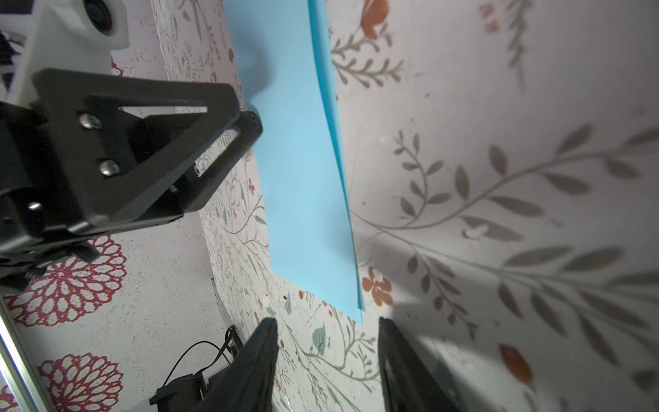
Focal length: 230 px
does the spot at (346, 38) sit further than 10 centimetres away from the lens no
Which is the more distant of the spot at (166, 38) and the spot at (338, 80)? spot at (166, 38)
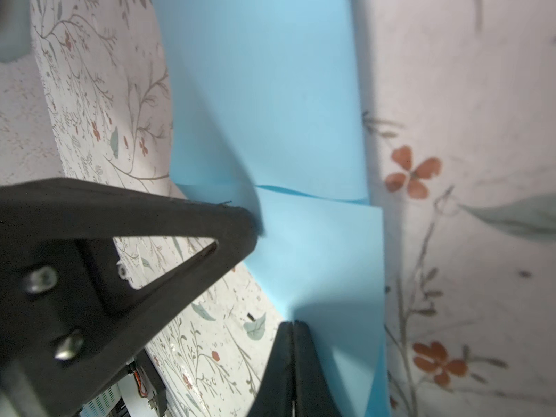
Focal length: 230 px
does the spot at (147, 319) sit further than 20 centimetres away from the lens no
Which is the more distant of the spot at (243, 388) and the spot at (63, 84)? spot at (63, 84)
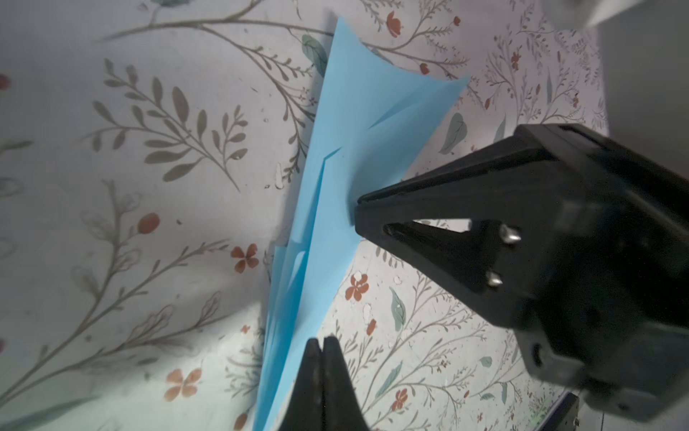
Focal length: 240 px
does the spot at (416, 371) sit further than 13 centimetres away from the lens yes
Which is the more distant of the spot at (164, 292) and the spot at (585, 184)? spot at (164, 292)
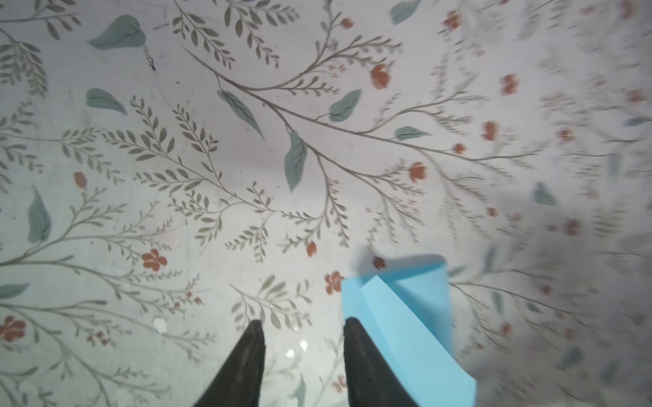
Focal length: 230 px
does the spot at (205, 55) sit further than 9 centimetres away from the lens yes
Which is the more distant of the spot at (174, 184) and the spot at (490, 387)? spot at (490, 387)
